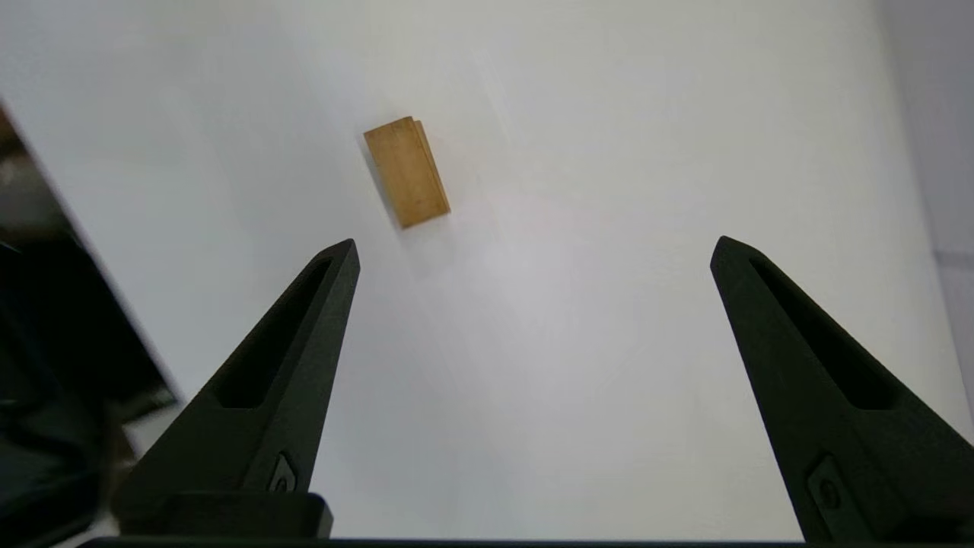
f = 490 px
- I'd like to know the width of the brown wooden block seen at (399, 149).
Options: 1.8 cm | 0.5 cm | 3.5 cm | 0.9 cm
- 3.5 cm
